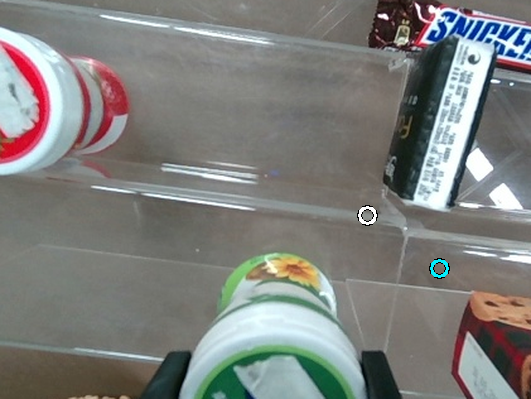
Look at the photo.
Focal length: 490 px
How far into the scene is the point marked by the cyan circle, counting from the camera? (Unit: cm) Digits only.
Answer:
20.9
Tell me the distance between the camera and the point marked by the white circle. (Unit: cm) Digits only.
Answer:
21.2
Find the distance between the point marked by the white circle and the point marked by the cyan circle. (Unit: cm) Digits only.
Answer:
4.0
